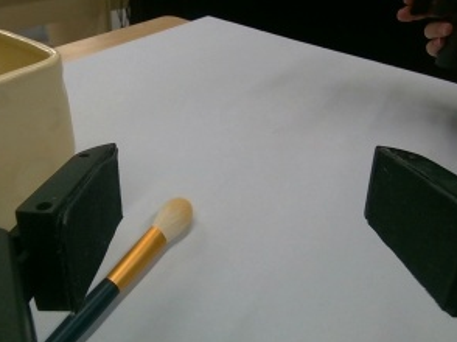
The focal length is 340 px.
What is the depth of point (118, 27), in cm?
199.0
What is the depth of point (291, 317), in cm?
19.8
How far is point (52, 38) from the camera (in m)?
2.24
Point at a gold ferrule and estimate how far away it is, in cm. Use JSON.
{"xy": [151, 243], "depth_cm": 22.1}
